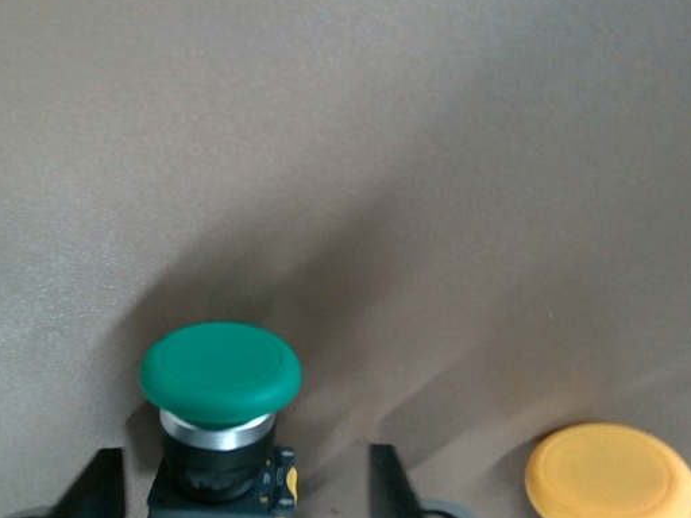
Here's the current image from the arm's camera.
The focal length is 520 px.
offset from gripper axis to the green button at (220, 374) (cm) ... left: 0.3 and up: 4.2
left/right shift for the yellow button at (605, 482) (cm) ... right: 9.3
